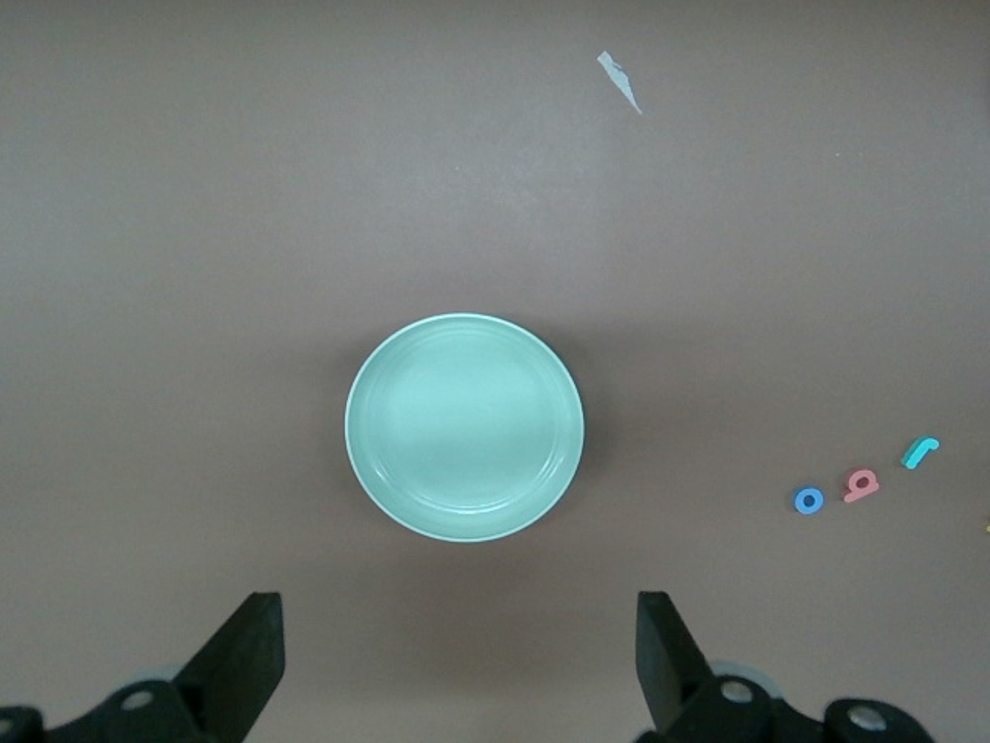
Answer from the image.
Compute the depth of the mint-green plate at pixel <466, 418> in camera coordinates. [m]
0.517 m
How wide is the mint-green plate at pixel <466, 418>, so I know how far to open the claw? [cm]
19.7 cm
